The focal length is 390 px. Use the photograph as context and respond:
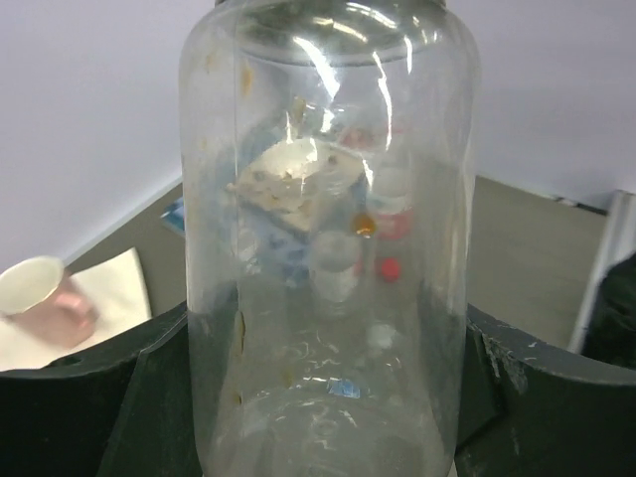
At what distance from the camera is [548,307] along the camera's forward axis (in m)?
0.527

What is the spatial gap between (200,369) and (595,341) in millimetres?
504

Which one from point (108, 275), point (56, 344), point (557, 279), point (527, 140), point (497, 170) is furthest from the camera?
point (497, 170)

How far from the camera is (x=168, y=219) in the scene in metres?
0.692

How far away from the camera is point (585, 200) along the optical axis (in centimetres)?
69.1

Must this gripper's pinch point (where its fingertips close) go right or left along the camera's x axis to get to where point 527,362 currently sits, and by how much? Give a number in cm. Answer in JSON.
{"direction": "right", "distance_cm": 3.8}

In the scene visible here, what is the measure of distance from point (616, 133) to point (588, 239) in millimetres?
172

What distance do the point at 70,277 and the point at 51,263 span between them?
0.097ft

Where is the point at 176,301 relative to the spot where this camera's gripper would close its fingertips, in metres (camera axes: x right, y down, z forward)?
(-0.219, 0.073, 0.425)

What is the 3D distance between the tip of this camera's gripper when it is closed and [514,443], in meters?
0.087

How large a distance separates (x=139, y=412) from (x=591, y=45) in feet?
2.306

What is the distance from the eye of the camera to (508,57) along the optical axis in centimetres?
61.7

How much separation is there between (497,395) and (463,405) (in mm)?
24

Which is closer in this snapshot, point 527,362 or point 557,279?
point 527,362

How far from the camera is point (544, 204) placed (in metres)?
0.666

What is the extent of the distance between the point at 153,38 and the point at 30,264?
1.371ft

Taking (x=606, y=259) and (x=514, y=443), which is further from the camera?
(x=606, y=259)

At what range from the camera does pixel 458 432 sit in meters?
0.103

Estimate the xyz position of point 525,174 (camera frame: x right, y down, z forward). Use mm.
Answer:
(379, -122, 724)

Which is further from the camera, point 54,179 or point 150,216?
point 150,216

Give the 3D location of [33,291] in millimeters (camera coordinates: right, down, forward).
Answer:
(-370, 67, 489)

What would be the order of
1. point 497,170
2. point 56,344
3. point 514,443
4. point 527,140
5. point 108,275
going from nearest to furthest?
point 514,443
point 56,344
point 108,275
point 527,140
point 497,170

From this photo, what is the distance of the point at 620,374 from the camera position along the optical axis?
6.2 centimetres

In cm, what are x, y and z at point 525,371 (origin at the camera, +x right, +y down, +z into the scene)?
(3.6, 2.3, 6.8)

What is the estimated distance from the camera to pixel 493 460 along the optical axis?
0.081m

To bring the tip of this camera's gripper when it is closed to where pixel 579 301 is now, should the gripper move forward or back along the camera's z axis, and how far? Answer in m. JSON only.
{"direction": "forward", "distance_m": 0.380}

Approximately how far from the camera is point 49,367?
0.219ft
